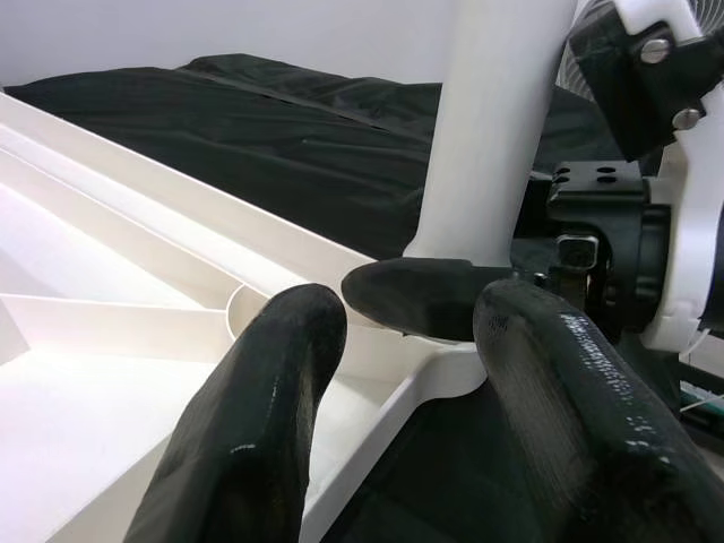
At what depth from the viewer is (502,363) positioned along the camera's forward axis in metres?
0.084

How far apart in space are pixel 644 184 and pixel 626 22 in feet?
0.156

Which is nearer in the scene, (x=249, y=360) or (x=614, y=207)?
(x=249, y=360)

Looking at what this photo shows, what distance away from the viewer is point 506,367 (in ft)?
0.270

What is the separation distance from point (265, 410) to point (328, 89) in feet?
1.899

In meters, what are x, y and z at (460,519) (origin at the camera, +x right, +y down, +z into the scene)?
(0.036, 0.094, 0.174)

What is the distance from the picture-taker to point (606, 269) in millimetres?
140

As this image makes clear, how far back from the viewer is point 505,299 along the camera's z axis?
3.45 inches

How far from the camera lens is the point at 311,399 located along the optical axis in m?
0.075

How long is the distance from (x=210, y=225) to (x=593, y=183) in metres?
0.188

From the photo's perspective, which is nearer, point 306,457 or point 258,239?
point 306,457

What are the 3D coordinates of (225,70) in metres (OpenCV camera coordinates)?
(-0.189, -0.269, 0.622)

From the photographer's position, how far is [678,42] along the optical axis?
113mm

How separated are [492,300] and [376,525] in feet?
0.391

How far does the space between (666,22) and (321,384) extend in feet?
0.388

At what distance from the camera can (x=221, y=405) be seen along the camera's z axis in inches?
2.41

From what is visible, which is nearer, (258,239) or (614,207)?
(614,207)

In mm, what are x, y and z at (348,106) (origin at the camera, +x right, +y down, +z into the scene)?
(-20, -191, 541)

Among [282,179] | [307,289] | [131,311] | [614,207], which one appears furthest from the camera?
[282,179]

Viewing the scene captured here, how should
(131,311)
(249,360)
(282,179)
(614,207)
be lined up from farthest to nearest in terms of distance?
(282,179) → (131,311) → (614,207) → (249,360)

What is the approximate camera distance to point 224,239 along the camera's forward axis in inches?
9.69

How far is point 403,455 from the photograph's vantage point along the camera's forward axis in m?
0.192
